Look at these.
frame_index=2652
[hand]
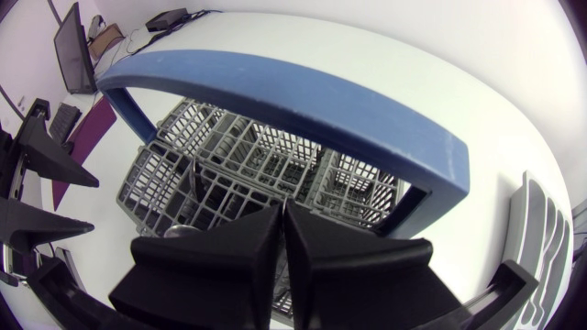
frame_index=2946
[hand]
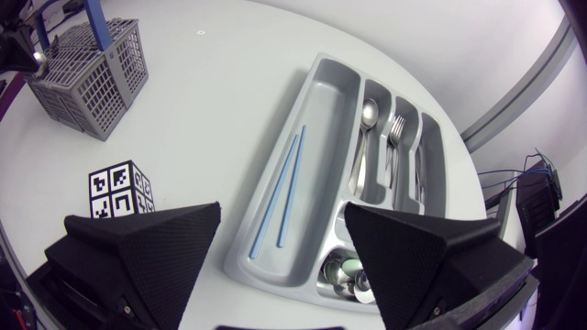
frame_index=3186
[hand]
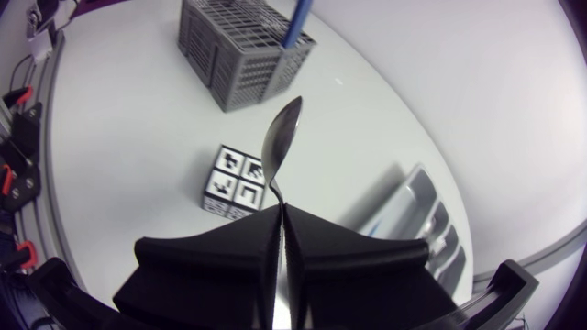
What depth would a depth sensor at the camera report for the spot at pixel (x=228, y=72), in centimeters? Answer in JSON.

{"estimate_cm": 25.3}

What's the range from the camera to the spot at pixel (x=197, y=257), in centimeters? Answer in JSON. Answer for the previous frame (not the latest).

{"estimate_cm": 7.7}

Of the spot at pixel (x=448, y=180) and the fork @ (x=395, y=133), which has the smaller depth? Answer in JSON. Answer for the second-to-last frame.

{"estimate": "spot at pixel (x=448, y=180)"}

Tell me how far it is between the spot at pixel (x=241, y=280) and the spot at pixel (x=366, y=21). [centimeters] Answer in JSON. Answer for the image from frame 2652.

{"estimate_cm": 61.5}

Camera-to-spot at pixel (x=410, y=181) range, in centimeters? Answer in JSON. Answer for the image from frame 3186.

{"estimate_cm": 32.5}

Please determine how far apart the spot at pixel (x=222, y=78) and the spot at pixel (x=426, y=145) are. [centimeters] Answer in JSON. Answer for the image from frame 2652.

{"estimate_cm": 5.4}

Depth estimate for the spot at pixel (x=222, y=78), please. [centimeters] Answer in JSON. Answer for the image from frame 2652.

{"estimate_cm": 5.1}

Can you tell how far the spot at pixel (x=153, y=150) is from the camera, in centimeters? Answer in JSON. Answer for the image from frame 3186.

{"estimate_cm": 24.0}

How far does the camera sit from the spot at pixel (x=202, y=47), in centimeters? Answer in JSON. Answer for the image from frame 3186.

{"estimate_cm": 27.4}

